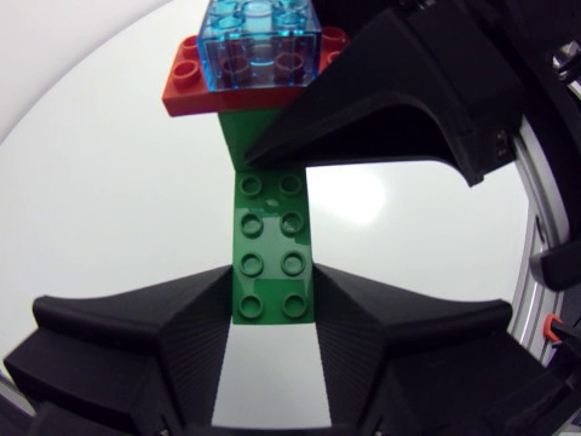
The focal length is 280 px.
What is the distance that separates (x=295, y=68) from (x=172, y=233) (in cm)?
25.1

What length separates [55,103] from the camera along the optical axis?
13.60 inches

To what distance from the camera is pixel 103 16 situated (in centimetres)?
38.4

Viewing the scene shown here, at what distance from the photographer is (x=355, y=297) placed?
0.202ft

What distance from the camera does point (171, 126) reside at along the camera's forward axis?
0.32m

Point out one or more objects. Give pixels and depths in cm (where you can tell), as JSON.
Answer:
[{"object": "clear blue brick", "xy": [259, 39]}, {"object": "red brick", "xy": [240, 101], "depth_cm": 6.7}, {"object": "long green brick", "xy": [274, 247], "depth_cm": 10.4}]

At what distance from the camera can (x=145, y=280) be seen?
0.818ft

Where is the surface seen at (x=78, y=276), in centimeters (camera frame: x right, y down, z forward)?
(-24.1, 7.4, 24.2)

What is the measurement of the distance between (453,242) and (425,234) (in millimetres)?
40

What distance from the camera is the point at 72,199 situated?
0.907 feet

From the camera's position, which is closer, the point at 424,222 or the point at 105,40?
the point at 424,222

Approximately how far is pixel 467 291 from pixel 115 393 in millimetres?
330

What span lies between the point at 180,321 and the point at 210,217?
242 mm

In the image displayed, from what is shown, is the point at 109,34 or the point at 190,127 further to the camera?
the point at 109,34

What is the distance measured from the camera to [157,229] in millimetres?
271

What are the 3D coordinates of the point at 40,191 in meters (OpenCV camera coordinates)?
(-0.364, -0.030, 0.277)

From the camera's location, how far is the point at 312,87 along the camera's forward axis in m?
0.06
